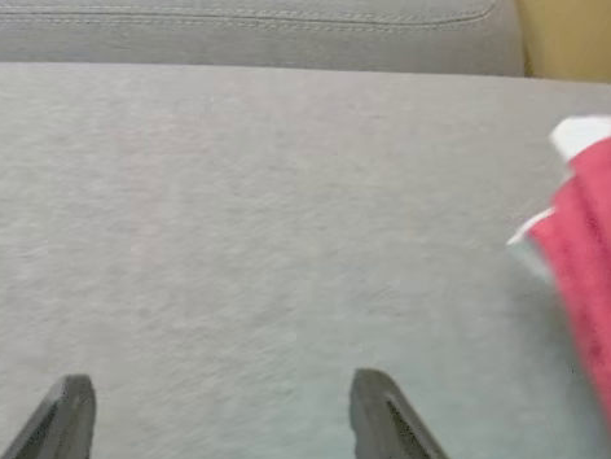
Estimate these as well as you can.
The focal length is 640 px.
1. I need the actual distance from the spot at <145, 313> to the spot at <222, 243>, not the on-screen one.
3.9 cm
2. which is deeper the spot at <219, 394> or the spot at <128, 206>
the spot at <128, 206>
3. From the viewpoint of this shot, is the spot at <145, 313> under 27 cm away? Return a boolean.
true
